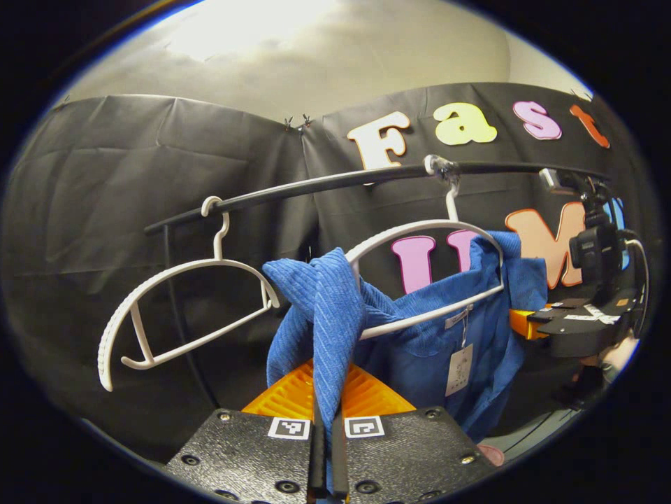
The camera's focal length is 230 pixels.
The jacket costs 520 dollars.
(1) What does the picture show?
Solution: A robot gripper is holding part of a blue garment near white hangers on a black rail, with colorful letters on a black backdrop.
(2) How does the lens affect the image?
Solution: Strong fisheye distortion with dark corners.
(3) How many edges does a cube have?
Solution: Twelve edges.
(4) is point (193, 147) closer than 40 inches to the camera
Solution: yes
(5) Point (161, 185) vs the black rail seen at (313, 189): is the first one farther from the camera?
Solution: yes
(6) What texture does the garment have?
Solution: It has a ribbed texture, like corduroy.
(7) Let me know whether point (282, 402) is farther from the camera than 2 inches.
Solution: yes
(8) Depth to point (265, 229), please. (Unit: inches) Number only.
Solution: 32.5
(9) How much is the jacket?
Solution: The jacket costs 520 dollars.
